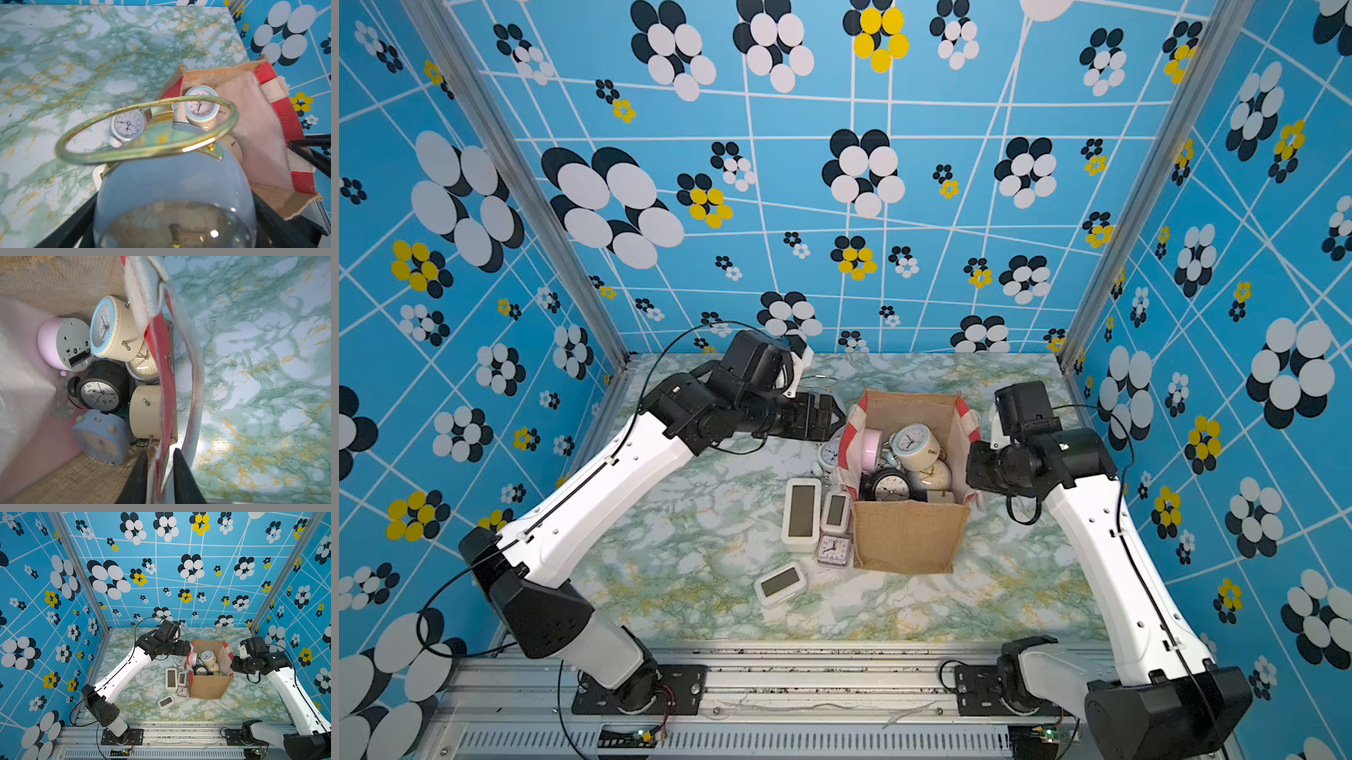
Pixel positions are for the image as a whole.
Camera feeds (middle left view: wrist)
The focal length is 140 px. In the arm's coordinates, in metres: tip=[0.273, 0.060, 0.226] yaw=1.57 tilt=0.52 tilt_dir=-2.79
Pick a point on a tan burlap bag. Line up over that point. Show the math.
Tan burlap bag: at (78, 478)
Going straight down, the gripper lands at: (154, 458)
Gap right in the picture ≈ -0.135 m
Gap up in the picture ≈ -0.089 m
Picture right, in the arm's axes = (cos(yaw), sin(yaw)) = (cos(1.57), sin(1.57)) = (0.001, 1.000)
Picture up, in the arm's axes = (-sin(yaw), cos(yaw)) = (-1.000, 0.001)
Move = gap right * picture right + gap up * picture up = -0.135 * (0.001, 1.000) + (-0.089) * (-1.000, 0.001) = (0.089, -0.135) m
New position = tip + move = (0.273, 0.060) + (0.089, -0.135) = (0.362, -0.075) m
Length of the move = sqrt(0.089^2 + (-0.135)^2) = 0.162 m
Lined up before the move (within 0.02 m)? 0.162 >= 0.02, so no
